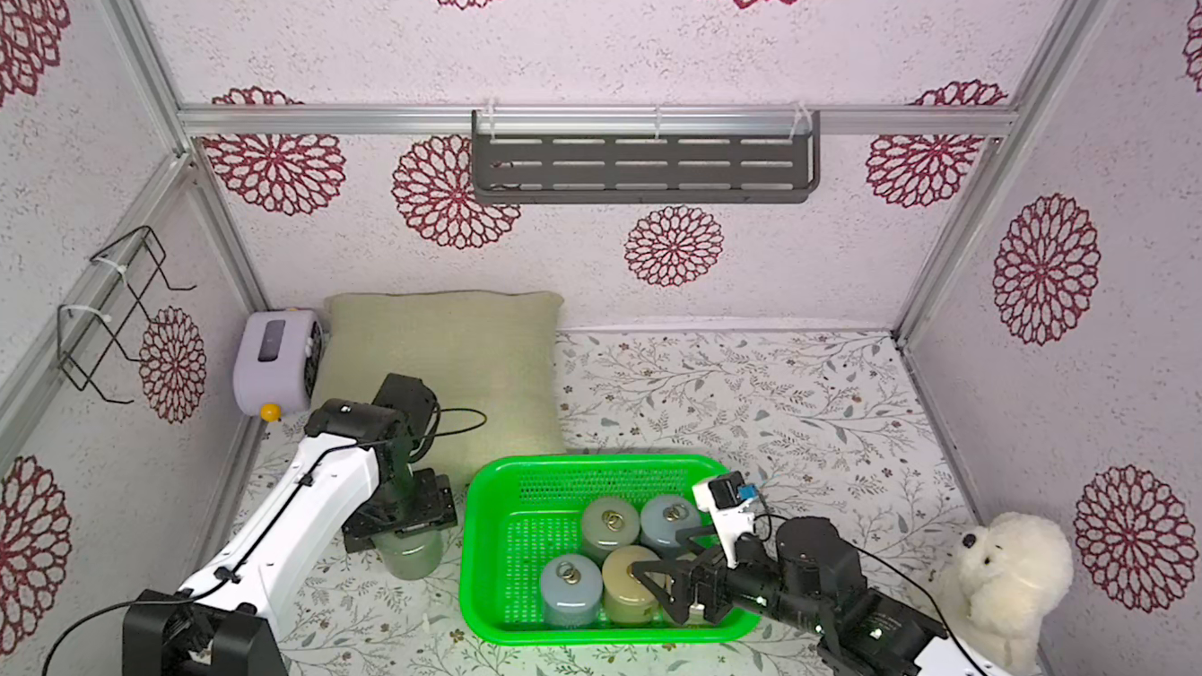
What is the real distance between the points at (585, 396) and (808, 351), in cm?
42.5
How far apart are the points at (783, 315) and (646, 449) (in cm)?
42.4
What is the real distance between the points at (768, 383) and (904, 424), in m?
0.227
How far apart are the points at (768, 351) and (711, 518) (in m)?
0.616
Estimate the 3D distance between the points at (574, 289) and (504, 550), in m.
0.508
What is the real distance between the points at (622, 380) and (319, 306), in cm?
56.9
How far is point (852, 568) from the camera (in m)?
0.591
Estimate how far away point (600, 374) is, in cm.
118.9
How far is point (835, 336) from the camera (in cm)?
124.4
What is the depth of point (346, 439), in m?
0.576
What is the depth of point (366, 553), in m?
0.751
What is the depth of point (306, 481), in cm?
53.4
